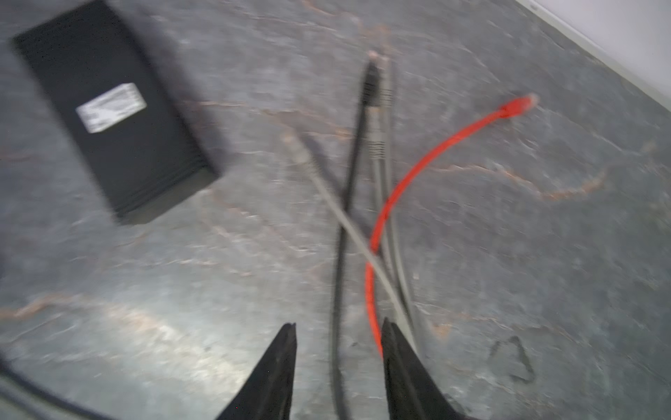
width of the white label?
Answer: About 0.9 inches.
